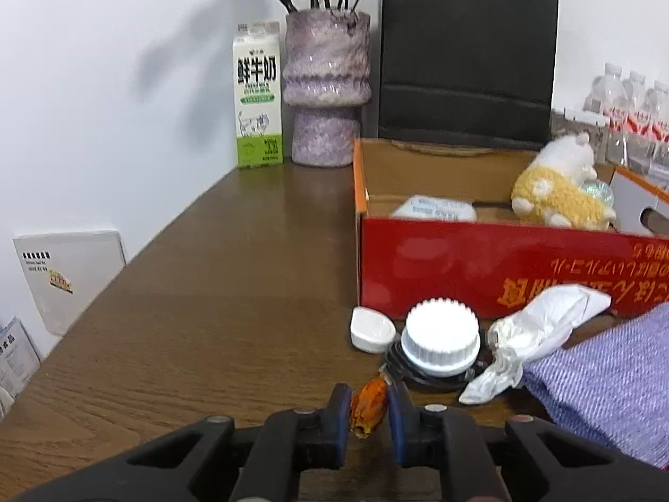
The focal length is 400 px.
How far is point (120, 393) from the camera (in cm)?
18.7
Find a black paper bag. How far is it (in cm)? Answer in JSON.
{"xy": [470, 42], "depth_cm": 46.7}
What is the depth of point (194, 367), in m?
0.21
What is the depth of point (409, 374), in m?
0.19
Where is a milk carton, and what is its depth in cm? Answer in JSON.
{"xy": [257, 42], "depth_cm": 48.5}
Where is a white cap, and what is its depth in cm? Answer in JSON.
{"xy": [440, 340], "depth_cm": 18.9}
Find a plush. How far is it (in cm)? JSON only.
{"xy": [547, 193], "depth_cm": 34.2}
